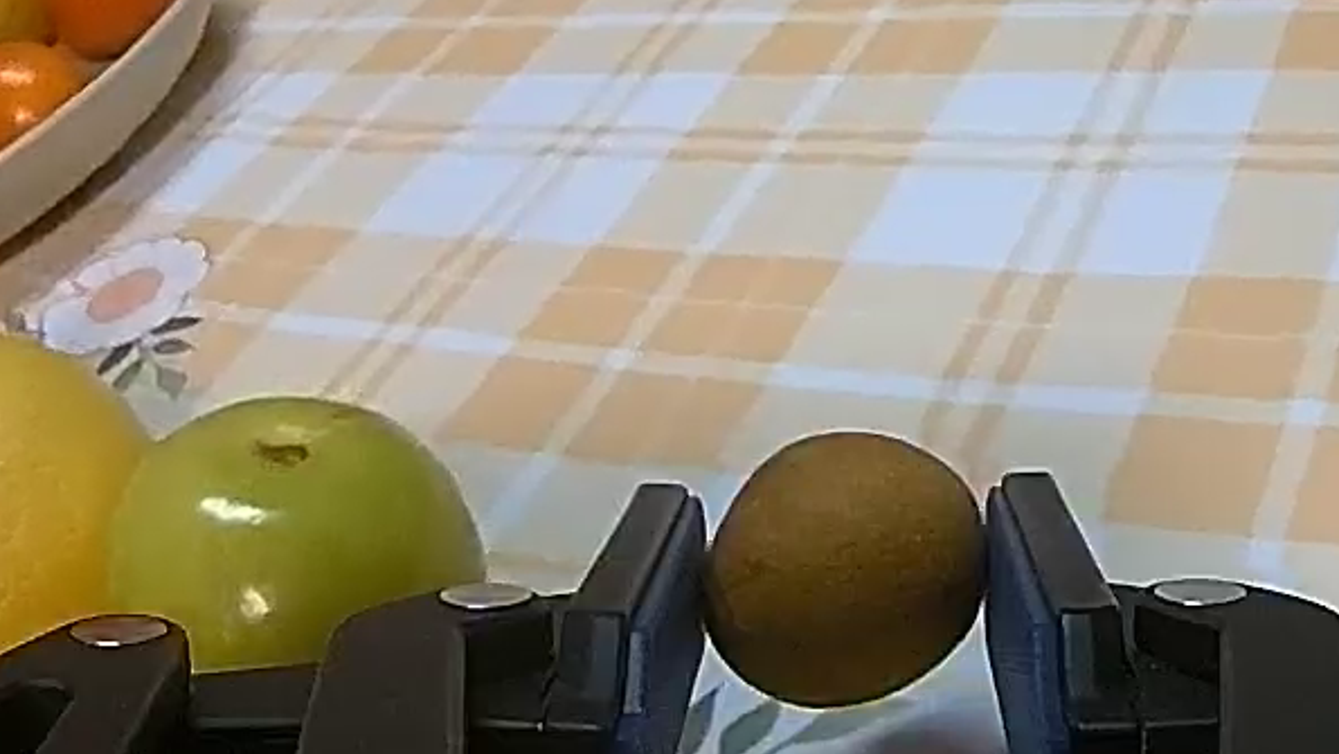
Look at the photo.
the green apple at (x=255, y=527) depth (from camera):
17.8 centimeters
